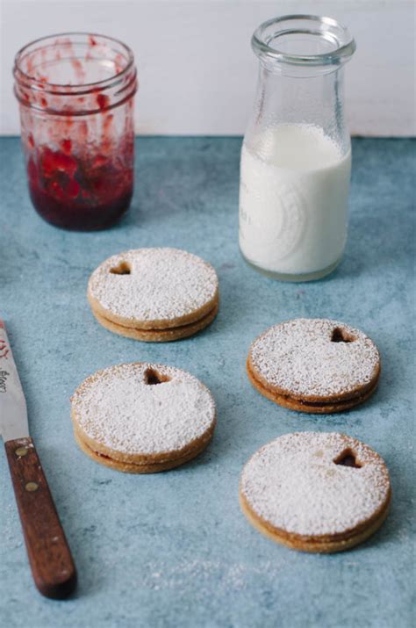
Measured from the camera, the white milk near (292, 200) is 76.4 centimetres away.
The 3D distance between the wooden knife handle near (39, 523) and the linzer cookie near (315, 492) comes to 12.7 centimetres.
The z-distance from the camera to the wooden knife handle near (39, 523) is 62.8 centimetres.
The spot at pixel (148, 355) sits 74.4 centimetres from the camera.
